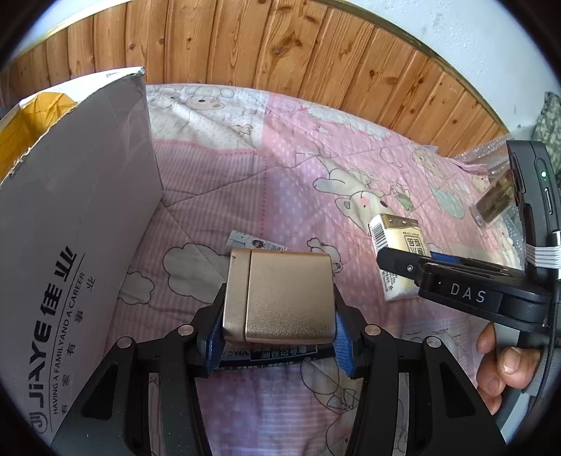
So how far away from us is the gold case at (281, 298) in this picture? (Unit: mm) about 95 millimeters
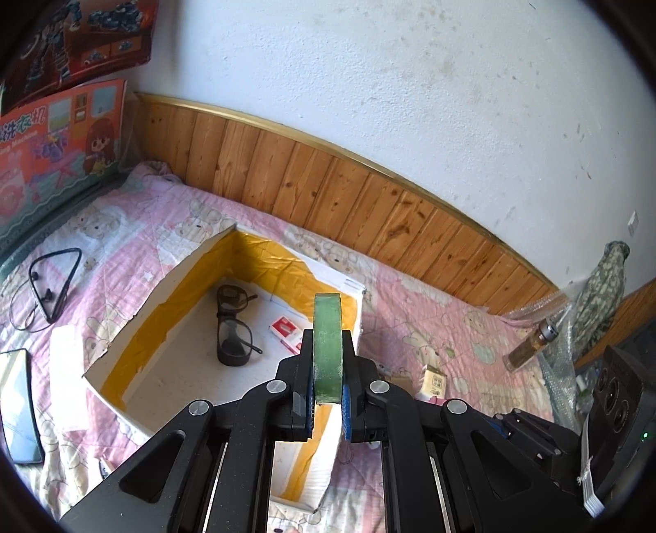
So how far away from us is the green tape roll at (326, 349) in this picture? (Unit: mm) about 84 millimeters
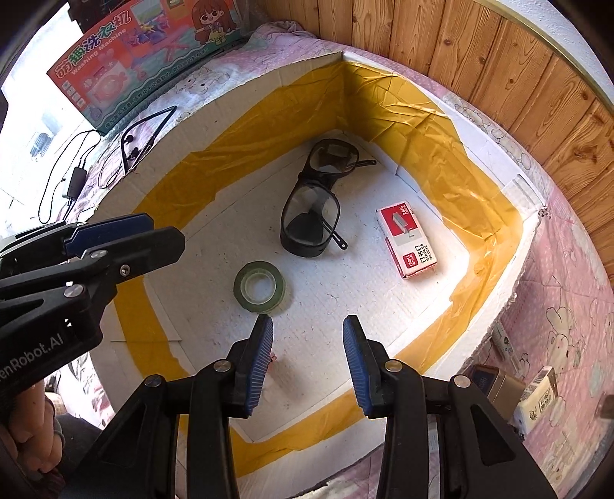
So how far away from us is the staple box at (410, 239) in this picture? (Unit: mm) about 207 millimeters
